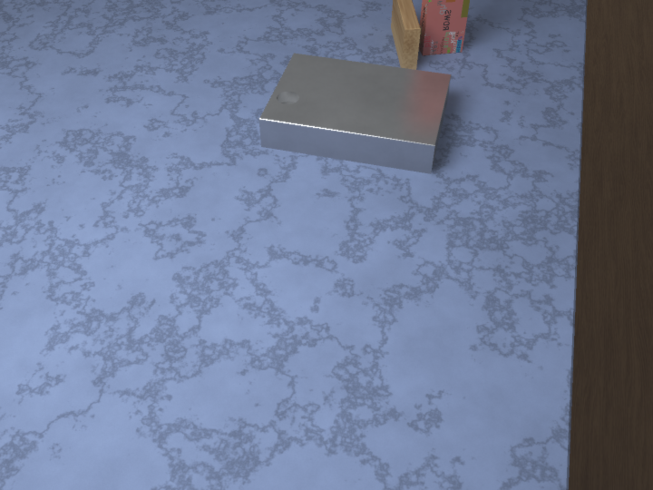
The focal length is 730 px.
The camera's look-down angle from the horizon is 46 deg.
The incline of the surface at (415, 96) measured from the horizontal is 0 deg.
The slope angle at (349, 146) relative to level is 90 deg.
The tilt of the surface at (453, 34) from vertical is 0 deg.
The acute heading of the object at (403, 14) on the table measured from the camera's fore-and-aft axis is 4 deg.
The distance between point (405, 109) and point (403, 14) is 17 cm.
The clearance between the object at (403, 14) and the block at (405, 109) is 5 cm.
